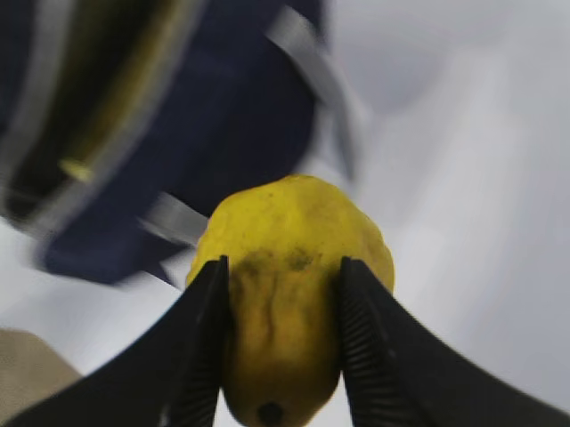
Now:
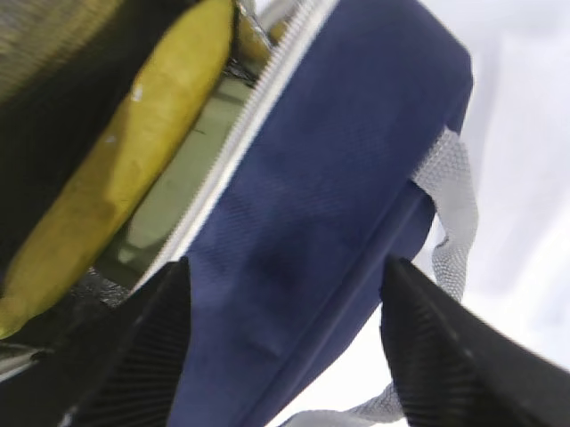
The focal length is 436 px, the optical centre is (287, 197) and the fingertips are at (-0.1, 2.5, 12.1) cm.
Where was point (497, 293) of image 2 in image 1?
[429, 227]
